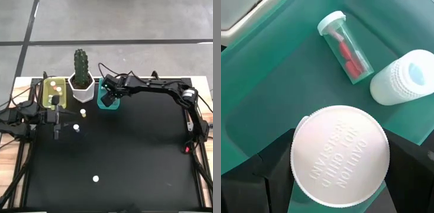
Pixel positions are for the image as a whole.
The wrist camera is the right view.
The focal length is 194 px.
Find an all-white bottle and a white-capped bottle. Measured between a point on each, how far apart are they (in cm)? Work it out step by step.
All-white bottle: pixel (407, 77), depth ≈ 12.6 cm
White-capped bottle: pixel (339, 155), depth ≈ 8.4 cm
Difference in the image plane ≈ 6.3 cm
Depth difference = 12.6 - 8.4 = 4.2 cm
Straight-line distance = √(difference in the image plane² + depth difference²) = √(6.3² + 4.2²) = 7.6 cm
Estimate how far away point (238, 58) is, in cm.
12.6
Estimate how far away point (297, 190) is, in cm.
16.6
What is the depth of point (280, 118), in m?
0.17
